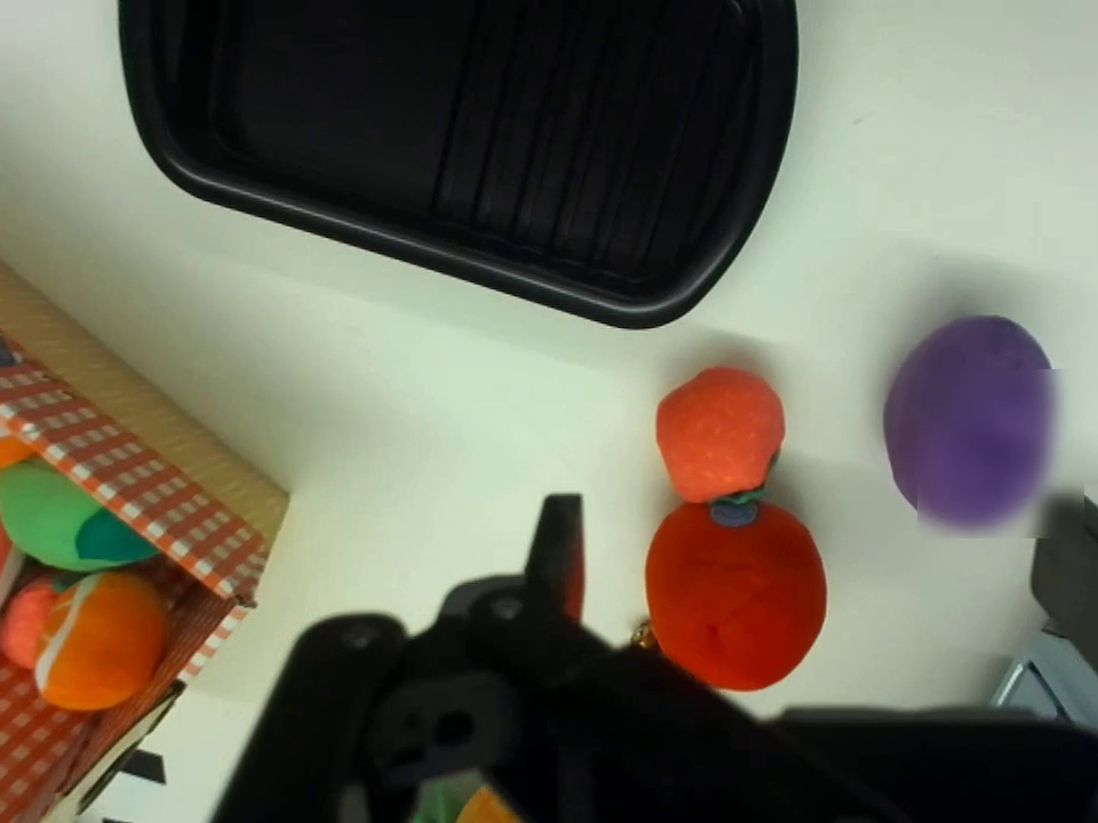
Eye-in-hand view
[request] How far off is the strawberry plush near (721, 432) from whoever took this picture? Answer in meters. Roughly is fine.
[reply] 0.34 meters or so.
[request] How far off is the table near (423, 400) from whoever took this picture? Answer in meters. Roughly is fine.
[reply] 0.39 meters or so.
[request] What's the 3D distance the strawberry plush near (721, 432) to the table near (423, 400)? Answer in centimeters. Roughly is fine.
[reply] Estimated: 14 centimeters.
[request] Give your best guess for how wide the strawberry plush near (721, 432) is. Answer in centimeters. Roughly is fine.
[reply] The strawberry plush near (721, 432): about 5 centimeters.
